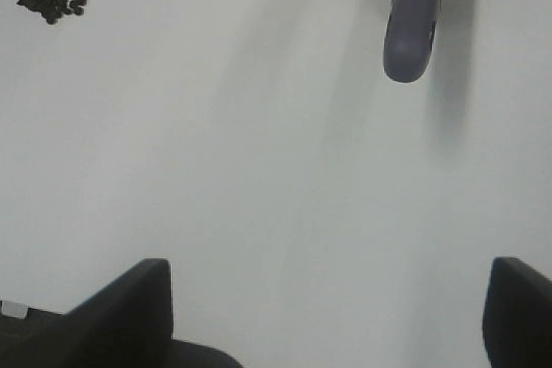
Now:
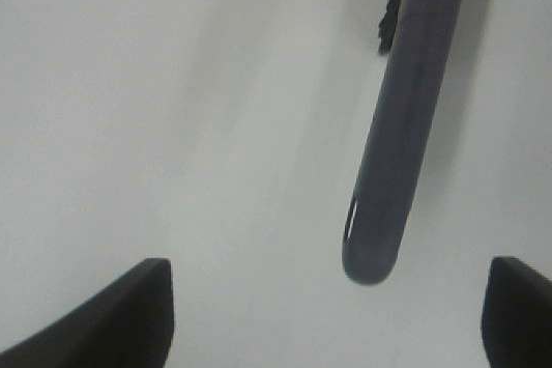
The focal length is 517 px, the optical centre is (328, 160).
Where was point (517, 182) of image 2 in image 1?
[526, 104]
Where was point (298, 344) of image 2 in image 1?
[343, 258]
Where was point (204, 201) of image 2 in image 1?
[251, 141]
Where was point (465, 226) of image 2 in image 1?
[487, 142]
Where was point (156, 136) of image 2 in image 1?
[211, 95]
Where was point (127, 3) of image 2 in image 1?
[191, 8]
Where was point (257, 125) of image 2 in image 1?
[296, 81]
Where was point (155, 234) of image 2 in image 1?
[207, 171]
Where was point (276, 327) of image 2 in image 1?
[320, 243]
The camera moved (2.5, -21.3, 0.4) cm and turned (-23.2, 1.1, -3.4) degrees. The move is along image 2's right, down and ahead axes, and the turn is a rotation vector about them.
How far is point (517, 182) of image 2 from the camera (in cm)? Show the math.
Same point in image 1: (526, 104)
Lens distortion: small
Corrected for the turn = (526, 104) rotated by (23.2, -1.1, 3.4) degrees = (550, -115)
Shift in y = -115 − 182 = -297 px
Pixels from centre = -115 − 160 = -275 px
Depth = (focal length × move down − pixels from centre × move ahead) ÷ shift = (517 × (-21.3) − (-275) × 0.4) ÷ (-297) = (-11012.1 − (-110)) ÷ (-297) = -10902.1 ÷ (-297) = 36.7 cm
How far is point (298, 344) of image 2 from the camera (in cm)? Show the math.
Same point in image 1: (343, 258)
Lens distortion: small
Corrected for the turn = (343, 258) rotated by (23.2, -1.1, 3.4) degrees = (333, 46)
Shift in y = 46 − 344 = -298 px
Pixels from centre = 46 − 160 = -114 px
Depth = (focal length × move down − pixels from centre × move ahead) ÷ shift = (517 × (-21.3) − (-114) × 0.4) ÷ (-298) = (-11012.1 − (-45.6)) ÷ (-298) = -10966.5 ÷ (-298) = 36.8 cm
